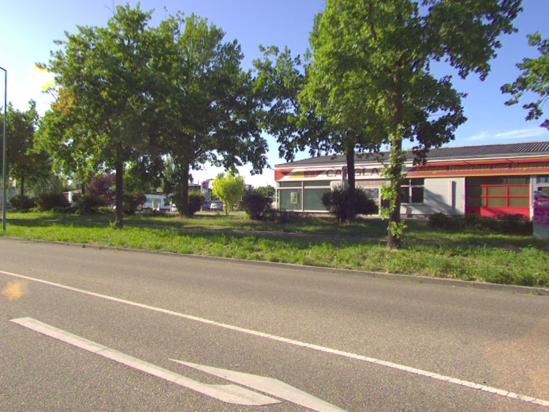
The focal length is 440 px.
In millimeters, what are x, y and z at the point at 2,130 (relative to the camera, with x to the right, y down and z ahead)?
(-17088, -4618, 25646)

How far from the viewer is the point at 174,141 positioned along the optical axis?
17.9 m

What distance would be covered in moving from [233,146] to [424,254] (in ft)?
52.9

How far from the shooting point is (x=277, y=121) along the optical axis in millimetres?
21090

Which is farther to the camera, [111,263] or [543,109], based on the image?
[543,109]

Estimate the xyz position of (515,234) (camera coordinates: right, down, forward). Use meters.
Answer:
(9.38, 1.06, 18.30)

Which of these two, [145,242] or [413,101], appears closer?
[413,101]

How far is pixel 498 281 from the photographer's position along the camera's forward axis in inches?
363

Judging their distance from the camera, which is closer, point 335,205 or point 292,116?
point 292,116

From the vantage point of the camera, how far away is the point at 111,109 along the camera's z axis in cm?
1621

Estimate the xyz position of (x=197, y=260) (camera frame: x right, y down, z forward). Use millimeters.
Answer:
(-2322, 1589, 12899)

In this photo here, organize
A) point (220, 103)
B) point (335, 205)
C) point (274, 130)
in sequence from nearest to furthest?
point (274, 130), point (335, 205), point (220, 103)

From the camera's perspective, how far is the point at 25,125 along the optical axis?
2620cm

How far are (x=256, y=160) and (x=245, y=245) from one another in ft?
43.3

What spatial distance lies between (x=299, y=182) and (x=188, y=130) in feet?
57.4

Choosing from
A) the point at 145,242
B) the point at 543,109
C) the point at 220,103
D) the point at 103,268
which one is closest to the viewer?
the point at 103,268

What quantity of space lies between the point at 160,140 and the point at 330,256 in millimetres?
9245

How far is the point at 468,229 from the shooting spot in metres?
19.4

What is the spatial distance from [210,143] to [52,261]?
15.1 metres

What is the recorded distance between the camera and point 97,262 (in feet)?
38.7

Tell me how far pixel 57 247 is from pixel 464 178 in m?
24.9

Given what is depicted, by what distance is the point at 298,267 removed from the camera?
36.8 ft

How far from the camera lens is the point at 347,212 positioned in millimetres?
22841
